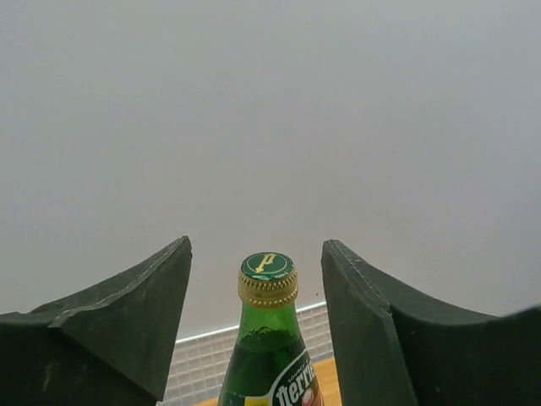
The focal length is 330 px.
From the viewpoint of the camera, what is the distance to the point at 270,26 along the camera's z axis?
0.319 meters

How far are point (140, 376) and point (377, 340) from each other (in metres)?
0.065

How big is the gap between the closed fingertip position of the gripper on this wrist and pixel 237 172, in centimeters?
19.9

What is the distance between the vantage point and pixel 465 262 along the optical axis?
1.508 ft

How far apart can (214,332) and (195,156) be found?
19.4 centimetres

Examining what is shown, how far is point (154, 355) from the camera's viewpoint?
0.334 feet

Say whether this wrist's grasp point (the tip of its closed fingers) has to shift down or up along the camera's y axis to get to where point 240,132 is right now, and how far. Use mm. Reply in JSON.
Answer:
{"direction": "up", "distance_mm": 94}

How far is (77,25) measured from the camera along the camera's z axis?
0.272 metres

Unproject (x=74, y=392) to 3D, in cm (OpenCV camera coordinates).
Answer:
(-3.9, 3.6, 6.4)

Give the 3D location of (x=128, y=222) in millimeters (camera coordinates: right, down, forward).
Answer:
(-138, 14, 316)

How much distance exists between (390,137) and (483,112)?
15.0cm

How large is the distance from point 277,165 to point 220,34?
13.6 centimetres

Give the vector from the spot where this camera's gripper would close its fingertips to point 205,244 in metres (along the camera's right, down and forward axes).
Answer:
(-0.063, 0.020, 0.193)

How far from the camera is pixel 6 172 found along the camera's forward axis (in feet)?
0.916

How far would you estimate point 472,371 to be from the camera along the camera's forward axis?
0.157 ft

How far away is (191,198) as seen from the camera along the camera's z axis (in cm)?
32.9

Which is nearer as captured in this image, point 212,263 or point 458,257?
point 212,263

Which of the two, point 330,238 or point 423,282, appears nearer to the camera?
point 330,238

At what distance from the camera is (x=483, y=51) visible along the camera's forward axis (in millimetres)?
406

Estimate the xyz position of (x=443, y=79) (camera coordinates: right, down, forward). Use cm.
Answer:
(20.7, -15.5, 39.7)

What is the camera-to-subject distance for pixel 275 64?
32.9 cm

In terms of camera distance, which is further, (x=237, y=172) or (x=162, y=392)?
(x=237, y=172)

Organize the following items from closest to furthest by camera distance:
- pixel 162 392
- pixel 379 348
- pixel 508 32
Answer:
pixel 379 348, pixel 162 392, pixel 508 32

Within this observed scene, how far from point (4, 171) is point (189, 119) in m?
0.162

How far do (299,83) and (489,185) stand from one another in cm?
30.8

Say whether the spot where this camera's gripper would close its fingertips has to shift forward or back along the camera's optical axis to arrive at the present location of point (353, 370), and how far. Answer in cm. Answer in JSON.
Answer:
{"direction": "back", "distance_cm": 5.0}

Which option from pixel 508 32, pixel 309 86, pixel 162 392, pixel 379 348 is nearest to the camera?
pixel 379 348
